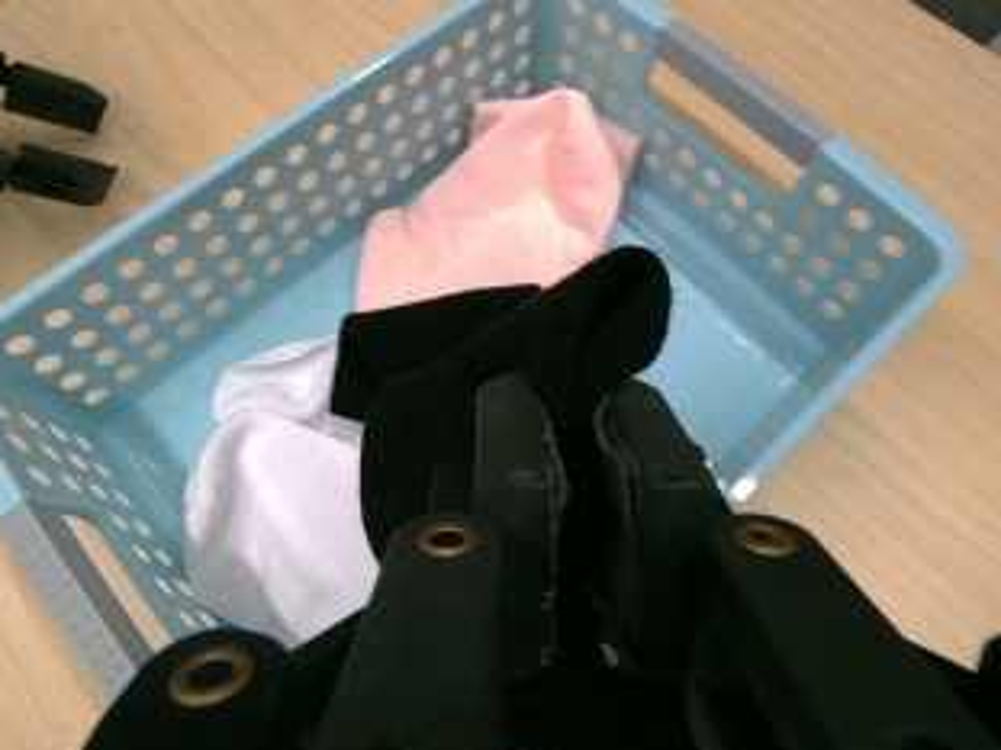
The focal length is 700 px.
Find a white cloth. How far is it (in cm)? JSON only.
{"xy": [281, 568], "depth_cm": 26.9}
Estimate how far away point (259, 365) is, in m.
0.299
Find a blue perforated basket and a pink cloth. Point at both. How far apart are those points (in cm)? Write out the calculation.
Blue perforated basket: at (812, 265), depth ~ 28.8 cm
Pink cloth: at (510, 217), depth ~ 32.7 cm
Difference in the image plane ~ 12.8 cm
Depth difference = 32.7 - 28.8 = 3.9 cm
Distance = sqrt(difference in the image plane**2 + depth difference**2) = sqrt(12.8**2 + 3.9**2) = 13.4 cm
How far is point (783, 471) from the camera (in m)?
0.294
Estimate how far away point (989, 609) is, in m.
0.274
